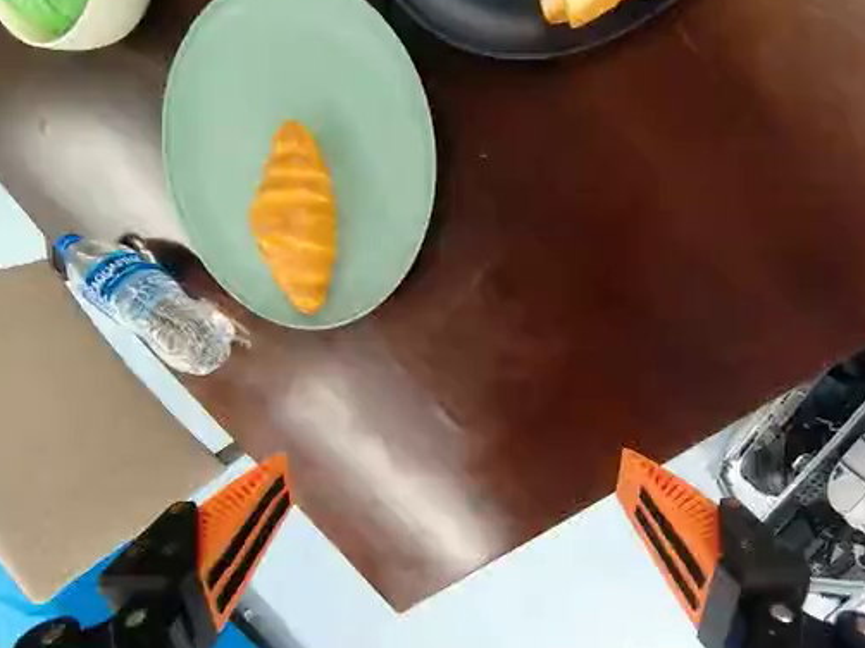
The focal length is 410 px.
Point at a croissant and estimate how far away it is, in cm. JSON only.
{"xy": [295, 218], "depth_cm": 31.1}
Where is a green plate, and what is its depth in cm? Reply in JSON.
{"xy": [383, 130], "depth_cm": 30.6}
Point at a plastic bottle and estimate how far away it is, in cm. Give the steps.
Pixel: (147, 299)
Opposite edges: (62, 236), (222, 363)
Size in the image = √((222 − 62)² + (363 − 236)²) = 204 px
Physical size ≈ 20.5 cm
Distance = focal length × physical size ÷ size in the image = 410 × 20.5 ÷ 204 = 41.2 cm
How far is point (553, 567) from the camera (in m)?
1.267
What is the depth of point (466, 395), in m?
0.359
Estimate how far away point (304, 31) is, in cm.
29.9
